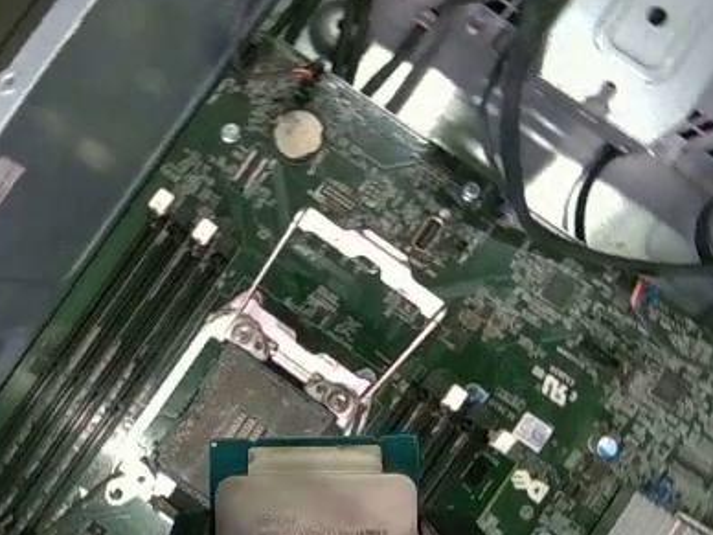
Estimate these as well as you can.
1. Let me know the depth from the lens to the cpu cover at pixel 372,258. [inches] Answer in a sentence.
It's about 11.7 inches away.
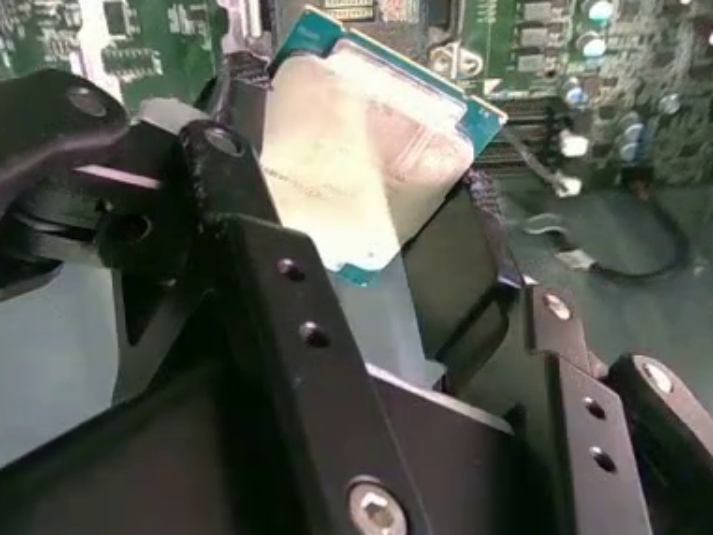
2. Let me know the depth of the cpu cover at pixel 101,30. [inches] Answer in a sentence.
It's about 10.6 inches away.
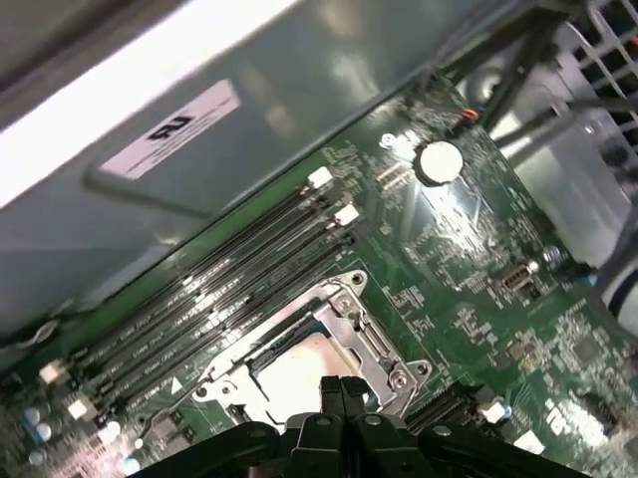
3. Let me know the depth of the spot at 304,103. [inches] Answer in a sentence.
It's about 4.8 inches away.
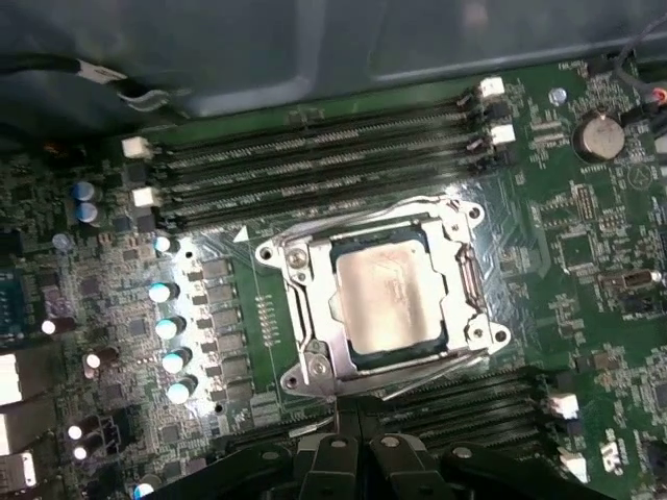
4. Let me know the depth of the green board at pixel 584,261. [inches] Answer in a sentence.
It's about 7.4 inches away.
